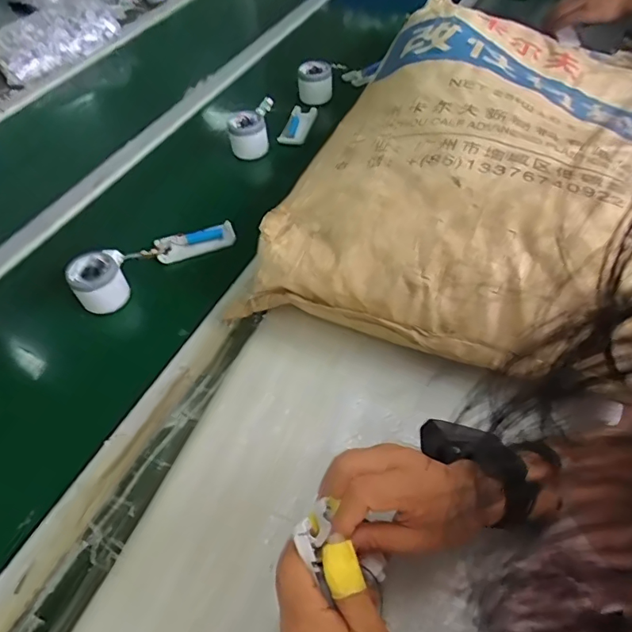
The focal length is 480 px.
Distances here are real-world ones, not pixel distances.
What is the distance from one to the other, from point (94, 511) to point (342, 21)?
4.616 ft

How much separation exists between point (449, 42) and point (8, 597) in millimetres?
792

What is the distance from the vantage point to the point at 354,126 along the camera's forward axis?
0.617 meters

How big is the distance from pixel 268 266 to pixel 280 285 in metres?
0.027

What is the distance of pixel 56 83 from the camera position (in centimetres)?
103.8

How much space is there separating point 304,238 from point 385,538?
12.25 inches

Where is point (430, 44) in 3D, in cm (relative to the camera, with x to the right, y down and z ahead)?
(15.6, -36.8, 67.9)

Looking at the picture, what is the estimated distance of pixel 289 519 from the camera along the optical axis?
1.373 ft

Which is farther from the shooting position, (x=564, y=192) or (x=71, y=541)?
(x=564, y=192)

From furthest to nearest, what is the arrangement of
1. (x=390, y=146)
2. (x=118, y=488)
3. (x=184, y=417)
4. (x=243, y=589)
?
(x=390, y=146) > (x=184, y=417) > (x=118, y=488) > (x=243, y=589)

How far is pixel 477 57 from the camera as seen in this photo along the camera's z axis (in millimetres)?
644

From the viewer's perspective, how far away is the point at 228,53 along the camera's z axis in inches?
59.58

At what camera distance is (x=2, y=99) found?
96.3 cm

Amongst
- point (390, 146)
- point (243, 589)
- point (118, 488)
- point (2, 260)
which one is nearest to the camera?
point (243, 589)

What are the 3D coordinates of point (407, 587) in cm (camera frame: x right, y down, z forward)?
(7.5, 22.1, 37.9)

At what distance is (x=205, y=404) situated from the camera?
49.4 cm

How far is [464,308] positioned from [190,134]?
19.87 inches

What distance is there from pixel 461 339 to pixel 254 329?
21.7 cm

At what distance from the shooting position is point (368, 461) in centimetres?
31.7

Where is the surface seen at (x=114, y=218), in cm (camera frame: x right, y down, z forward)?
(-30.1, -14.5, 73.2)

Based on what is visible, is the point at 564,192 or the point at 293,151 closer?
the point at 564,192

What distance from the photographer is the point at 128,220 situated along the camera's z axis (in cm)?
74.0

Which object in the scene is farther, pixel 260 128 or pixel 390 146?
pixel 260 128
